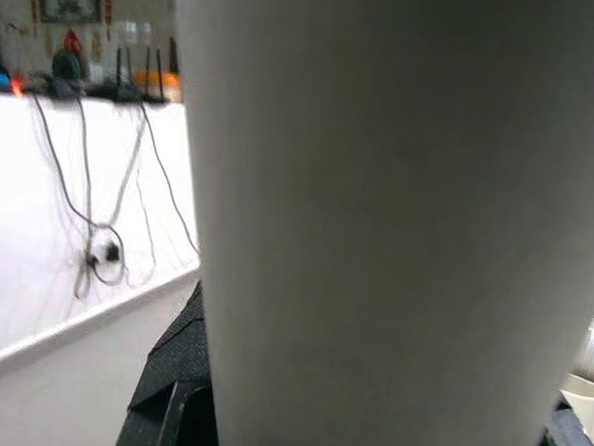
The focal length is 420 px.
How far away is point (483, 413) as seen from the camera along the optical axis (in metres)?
0.062

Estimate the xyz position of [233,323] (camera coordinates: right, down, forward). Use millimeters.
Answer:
(-10, 15, 63)

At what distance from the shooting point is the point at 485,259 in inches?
2.04

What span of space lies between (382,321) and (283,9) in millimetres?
40

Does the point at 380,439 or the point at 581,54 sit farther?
the point at 380,439

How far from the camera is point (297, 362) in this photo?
2.40 inches

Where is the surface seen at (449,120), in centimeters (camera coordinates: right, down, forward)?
(1.7, -1.2, 4.7)

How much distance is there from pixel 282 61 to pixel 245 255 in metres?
0.026

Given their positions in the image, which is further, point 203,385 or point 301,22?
point 203,385

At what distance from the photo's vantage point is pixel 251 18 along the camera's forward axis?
0.048m

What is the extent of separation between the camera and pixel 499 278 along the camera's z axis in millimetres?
53

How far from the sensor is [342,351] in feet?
0.191

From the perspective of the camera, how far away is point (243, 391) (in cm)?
6.8

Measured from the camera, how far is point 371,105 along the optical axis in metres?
0.048

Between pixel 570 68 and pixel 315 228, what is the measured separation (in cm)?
3.4

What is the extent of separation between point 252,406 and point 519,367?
4.1 centimetres
